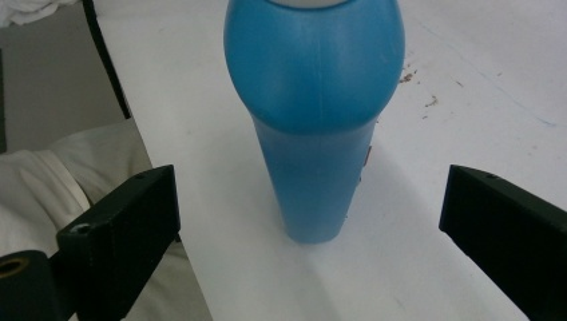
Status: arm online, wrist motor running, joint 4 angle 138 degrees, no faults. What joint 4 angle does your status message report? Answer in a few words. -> 138 degrees
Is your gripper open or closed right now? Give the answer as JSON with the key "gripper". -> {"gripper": "open"}
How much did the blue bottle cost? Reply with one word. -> Unknown
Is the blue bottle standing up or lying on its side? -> Standing upright
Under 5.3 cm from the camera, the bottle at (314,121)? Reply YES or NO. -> NO.
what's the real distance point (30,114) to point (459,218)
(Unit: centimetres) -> ~147.7 cm.
